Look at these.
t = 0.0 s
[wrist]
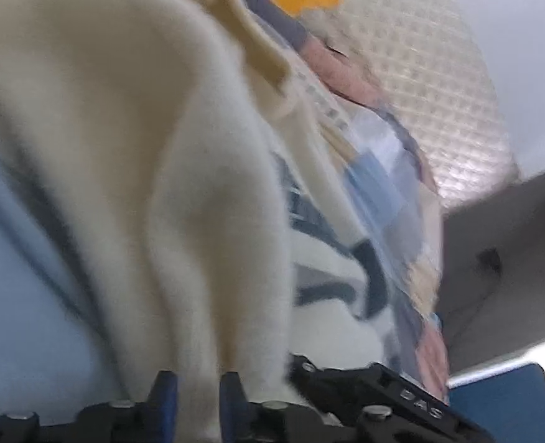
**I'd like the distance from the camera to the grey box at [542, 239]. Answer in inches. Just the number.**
70.1

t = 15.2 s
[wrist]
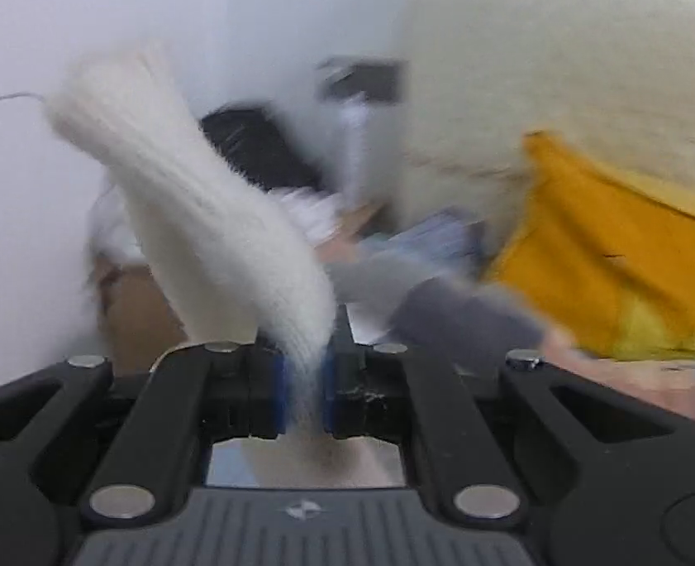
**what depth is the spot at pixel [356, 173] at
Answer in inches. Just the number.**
50.4

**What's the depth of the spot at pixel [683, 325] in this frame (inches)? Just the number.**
32.3

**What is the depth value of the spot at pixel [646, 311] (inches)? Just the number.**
33.4

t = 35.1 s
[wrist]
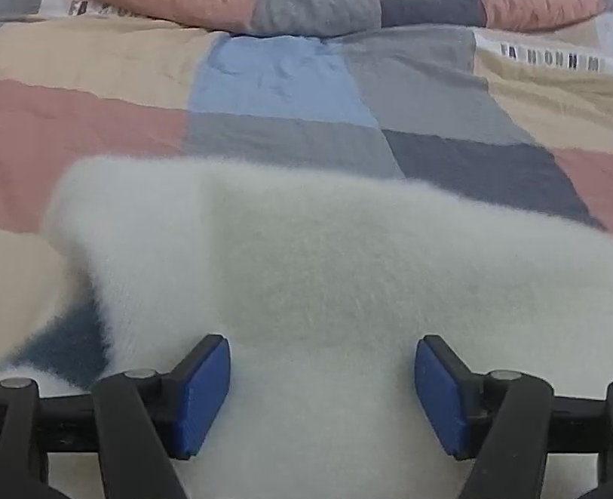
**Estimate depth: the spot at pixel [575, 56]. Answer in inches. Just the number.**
26.4

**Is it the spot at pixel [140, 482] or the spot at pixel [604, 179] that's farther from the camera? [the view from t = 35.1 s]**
spot at pixel [604, 179]

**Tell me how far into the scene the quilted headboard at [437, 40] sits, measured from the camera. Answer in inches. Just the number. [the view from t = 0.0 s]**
49.3

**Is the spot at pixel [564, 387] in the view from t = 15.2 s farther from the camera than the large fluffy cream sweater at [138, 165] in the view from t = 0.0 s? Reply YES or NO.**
NO

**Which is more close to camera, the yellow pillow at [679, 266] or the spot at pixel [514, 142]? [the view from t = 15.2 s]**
yellow pillow at [679, 266]

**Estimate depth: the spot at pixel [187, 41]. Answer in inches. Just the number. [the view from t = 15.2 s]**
49.3

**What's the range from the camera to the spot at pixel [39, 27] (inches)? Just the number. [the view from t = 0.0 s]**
6.6

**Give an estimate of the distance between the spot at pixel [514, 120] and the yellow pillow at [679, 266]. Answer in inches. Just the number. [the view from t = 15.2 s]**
16.1

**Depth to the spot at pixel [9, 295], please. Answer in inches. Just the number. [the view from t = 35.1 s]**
10.3

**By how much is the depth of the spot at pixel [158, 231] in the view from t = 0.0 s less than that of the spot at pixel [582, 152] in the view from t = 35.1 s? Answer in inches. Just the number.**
14.3

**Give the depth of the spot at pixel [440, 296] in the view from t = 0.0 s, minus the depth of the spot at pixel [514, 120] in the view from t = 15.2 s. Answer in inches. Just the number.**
32.7

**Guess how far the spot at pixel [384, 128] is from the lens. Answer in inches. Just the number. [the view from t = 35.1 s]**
19.7

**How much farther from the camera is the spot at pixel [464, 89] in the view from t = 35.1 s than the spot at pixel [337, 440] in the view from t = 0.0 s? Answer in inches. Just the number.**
20.4

